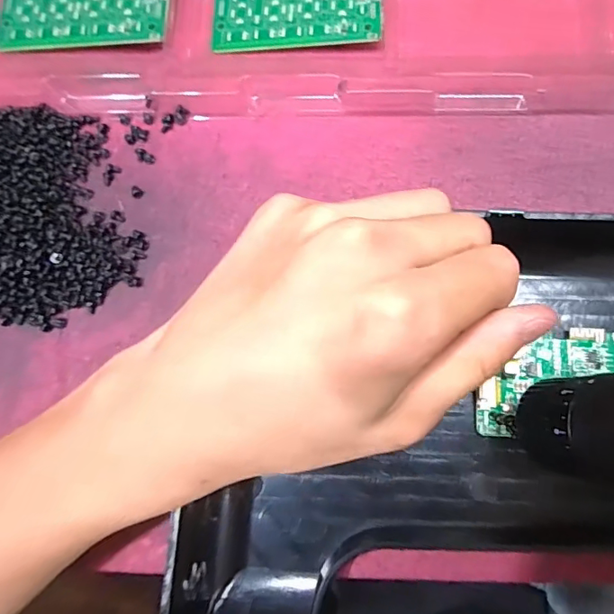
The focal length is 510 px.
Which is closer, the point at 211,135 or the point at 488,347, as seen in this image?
the point at 488,347

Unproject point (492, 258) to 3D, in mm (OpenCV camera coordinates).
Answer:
(55, -14, 140)

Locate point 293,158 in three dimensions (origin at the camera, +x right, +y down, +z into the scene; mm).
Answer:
(-5, -81, 271)

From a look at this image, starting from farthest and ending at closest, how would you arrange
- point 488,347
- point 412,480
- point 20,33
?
1. point 20,33
2. point 412,480
3. point 488,347

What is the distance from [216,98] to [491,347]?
21.1 centimetres

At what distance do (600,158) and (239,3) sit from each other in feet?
0.72

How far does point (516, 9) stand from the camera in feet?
0.87

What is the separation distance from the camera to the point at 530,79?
10.10 inches

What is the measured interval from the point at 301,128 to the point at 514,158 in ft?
0.38

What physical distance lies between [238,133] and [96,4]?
0.11 metres

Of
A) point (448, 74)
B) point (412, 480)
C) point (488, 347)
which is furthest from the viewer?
point (448, 74)

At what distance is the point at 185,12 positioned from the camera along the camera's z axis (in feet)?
0.94

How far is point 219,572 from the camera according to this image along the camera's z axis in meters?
0.23

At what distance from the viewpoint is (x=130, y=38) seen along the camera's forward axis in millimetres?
280

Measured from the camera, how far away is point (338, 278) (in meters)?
0.13

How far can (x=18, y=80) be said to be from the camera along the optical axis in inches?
11.49

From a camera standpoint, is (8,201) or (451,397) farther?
(8,201)

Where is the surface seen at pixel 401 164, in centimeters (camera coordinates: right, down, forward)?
(5.1, -7.7, 25.9)

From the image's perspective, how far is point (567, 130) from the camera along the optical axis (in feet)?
0.83

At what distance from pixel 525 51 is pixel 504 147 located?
0.06 metres

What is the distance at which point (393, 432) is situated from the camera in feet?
0.49

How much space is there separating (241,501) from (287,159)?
0.551 ft
